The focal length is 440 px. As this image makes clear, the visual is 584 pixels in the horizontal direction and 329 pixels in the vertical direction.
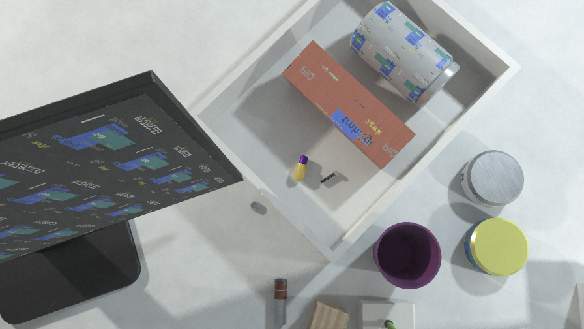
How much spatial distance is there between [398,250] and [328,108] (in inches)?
9.51

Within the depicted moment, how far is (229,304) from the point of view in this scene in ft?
2.206

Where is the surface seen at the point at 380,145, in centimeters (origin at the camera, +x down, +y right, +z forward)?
(-2.6, 12.6, 63.2)

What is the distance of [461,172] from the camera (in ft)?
2.284

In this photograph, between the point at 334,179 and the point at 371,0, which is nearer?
the point at 334,179

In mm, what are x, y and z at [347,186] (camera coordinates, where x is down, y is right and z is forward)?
(34, 88, 697)

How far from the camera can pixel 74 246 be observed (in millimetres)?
682

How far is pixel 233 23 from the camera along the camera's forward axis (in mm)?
753

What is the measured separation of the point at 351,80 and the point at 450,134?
6.34 inches

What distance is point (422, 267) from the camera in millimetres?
620

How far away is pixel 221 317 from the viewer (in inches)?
26.35

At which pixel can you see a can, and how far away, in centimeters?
[496,247], 64.5 centimeters

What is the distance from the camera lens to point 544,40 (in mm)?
737

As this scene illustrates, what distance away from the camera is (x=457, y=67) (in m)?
0.644

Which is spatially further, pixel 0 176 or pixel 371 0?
pixel 371 0

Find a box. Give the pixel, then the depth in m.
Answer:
(348, 105), 0.641 m

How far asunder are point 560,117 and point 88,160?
2.306 ft

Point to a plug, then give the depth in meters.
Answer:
[300, 168], 0.687 meters

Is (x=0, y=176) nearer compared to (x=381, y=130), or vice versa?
(x=0, y=176)

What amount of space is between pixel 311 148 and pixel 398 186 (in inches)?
6.19

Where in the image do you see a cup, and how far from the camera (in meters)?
(407, 255), 0.676 meters
